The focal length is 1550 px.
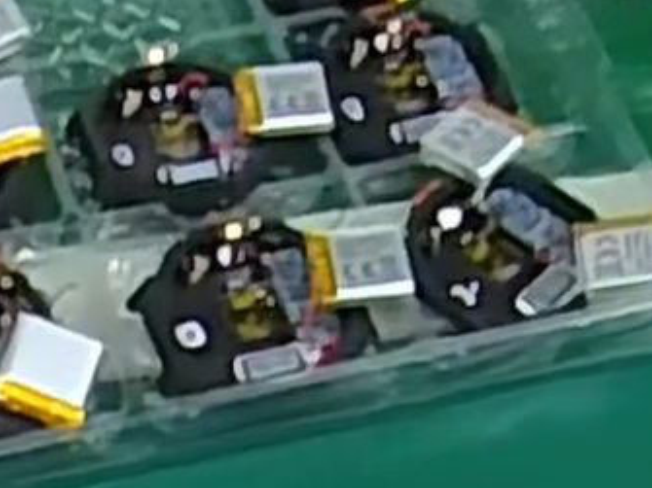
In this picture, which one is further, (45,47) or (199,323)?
(45,47)

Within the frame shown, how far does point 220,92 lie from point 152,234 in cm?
4.8

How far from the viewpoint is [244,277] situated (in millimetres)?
376

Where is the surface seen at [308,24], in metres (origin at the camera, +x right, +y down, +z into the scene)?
(-0.005, -0.060, 0.432)

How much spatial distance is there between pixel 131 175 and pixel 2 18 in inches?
2.20

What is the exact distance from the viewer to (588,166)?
1.374 feet

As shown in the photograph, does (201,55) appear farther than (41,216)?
Yes

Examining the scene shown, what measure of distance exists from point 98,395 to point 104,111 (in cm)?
9.3

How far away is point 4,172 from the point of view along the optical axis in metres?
0.384

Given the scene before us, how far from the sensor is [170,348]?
35.6cm

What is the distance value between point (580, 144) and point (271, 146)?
8.2 cm

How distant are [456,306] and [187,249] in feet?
0.220

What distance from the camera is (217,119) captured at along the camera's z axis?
0.407 metres

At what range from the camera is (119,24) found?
441mm

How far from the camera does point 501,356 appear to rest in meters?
0.381

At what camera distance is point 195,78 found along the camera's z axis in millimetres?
416

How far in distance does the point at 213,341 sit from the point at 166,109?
0.077 m

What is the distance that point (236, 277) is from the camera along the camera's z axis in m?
0.375

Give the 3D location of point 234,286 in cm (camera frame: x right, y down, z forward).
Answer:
(-2.2, 1.0, 37.5)

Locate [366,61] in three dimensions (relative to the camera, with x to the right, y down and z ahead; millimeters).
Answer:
(11, -50, 432)
